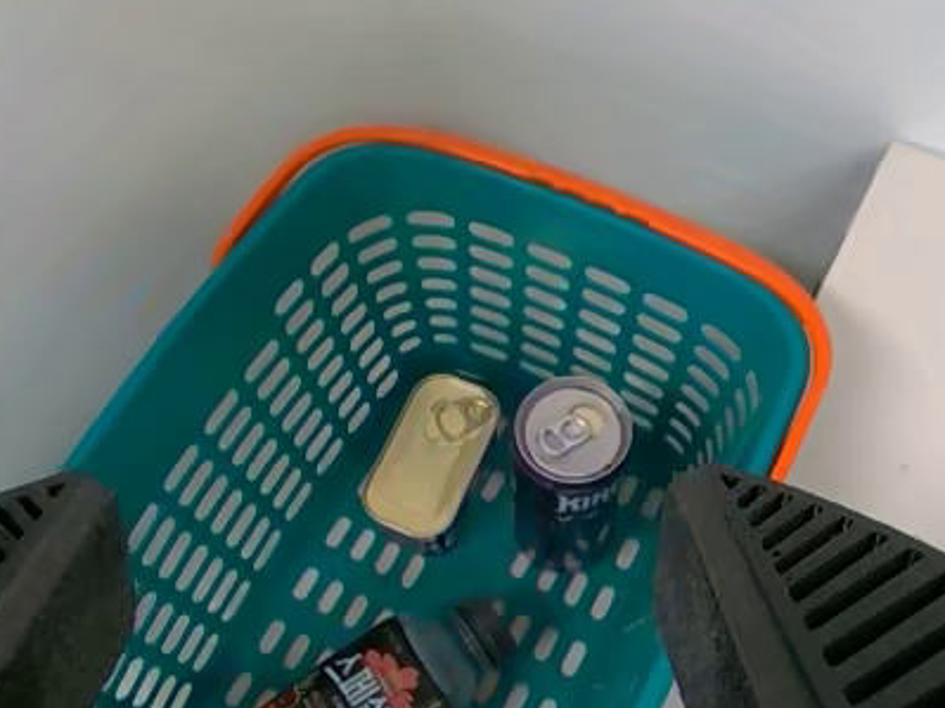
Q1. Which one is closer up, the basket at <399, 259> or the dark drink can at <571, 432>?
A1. dark drink can

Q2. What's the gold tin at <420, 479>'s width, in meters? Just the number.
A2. 0.054

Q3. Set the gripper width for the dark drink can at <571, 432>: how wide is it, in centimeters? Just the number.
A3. 4.8

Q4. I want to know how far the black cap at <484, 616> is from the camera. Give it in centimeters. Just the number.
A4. 50.6

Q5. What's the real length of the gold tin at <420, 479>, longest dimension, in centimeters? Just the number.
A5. 9.9

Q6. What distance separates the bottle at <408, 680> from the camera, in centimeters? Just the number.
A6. 47.0

